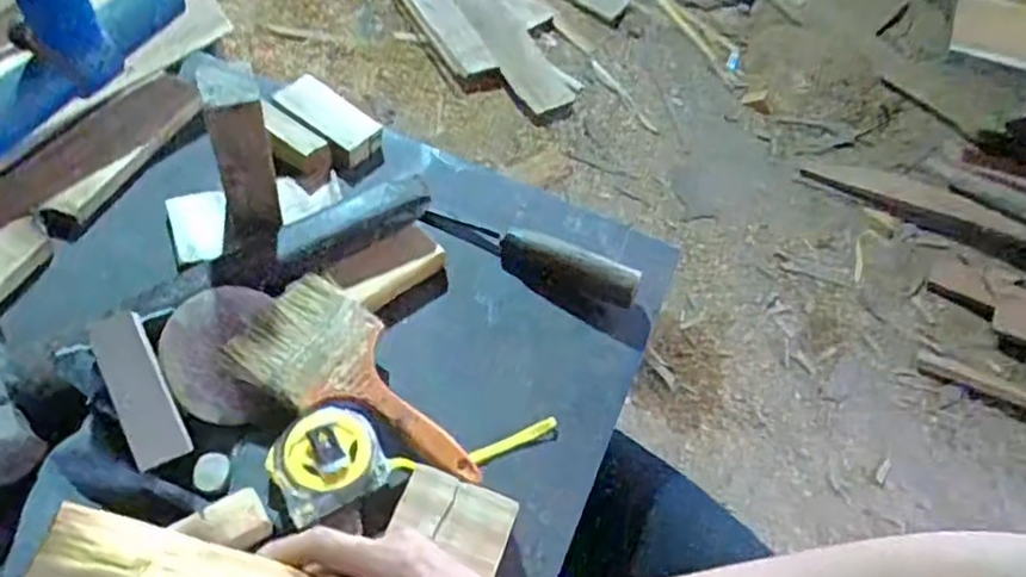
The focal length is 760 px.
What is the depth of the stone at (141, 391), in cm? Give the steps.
Edge pixels: (109, 316), (167, 462)
Real size ≈ 10.0 cm
Size in pixels = sqrt((167 - 109)^2 + (462 - 316)^2) = 157 px
Depth = focal length * real size / size in pixels = 760 * 10.0 / 157 = 48.4 cm
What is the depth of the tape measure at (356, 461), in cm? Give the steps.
Edge pixels: (287, 516), (554, 417)
Real size ≈ 20.0 cm
Size in pixels = sqrt((554 - 287)^2 + (516 - 417)^2) = 285 px
Depth = focal length * real size / size in pixels = 760 * 20.0 / 285 = 53.3 cm
